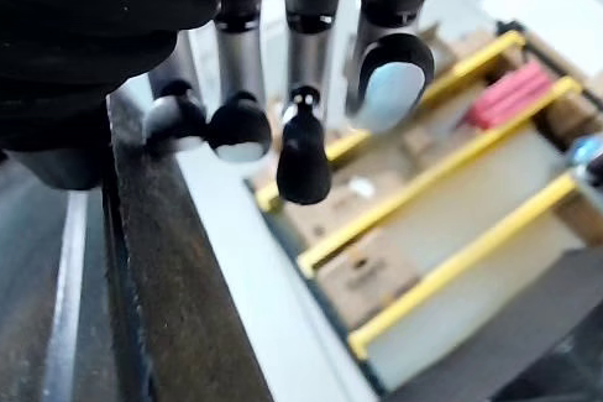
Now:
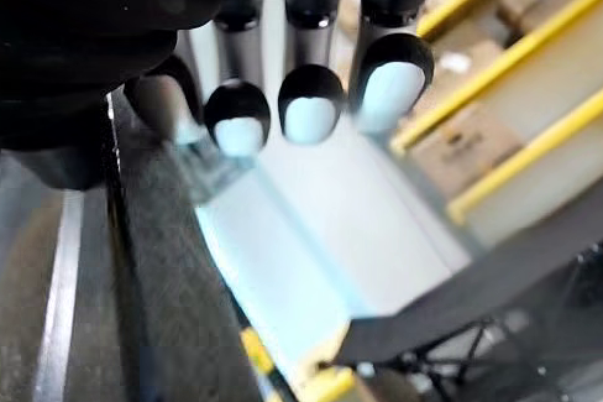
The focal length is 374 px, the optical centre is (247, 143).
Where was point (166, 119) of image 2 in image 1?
moved
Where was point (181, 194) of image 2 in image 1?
on the gripper
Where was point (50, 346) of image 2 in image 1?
on the gripper
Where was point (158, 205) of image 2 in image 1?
on the gripper
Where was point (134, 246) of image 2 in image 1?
on the gripper
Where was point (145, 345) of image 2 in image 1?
on the gripper
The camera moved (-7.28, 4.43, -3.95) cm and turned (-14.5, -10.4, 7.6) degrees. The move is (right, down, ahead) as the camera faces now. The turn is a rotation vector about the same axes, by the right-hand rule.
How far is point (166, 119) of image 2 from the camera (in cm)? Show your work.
Match in image 1: it moved, so can't triangulate
Estimated depth ≈ 11.7 cm
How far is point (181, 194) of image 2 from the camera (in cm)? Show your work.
Match in image 1: it moves with the camera, so can't triangulate
Estimated depth ≈ 12.0 cm
